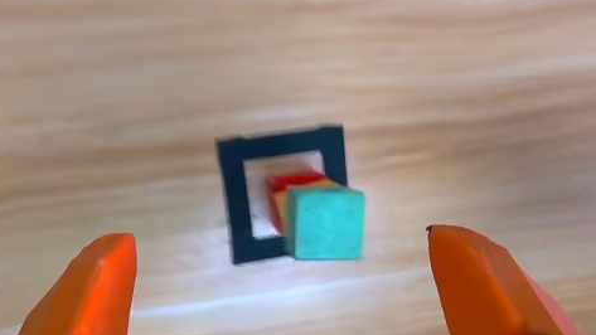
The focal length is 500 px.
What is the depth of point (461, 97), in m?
0.397
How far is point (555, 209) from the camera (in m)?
0.420
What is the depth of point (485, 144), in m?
0.405
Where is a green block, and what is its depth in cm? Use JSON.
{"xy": [325, 215], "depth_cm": 30.0}
